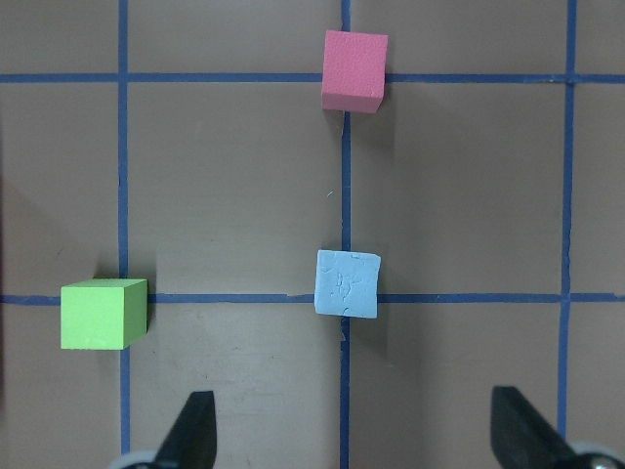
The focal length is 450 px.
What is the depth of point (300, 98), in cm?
48.9
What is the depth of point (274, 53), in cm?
48.7
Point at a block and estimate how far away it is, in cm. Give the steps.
Pixel: (354, 56)
Edge pixels: (350, 110), (357, 32)
Apparent size = √((357 - 350)² + (110 - 32)²) = 78 px
True size ≈ 7.5 cm
Distance from the camera = focal length × true size / apparent size = 450 × 7.5 / 78 = 43.3 cm
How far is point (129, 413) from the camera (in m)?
0.496
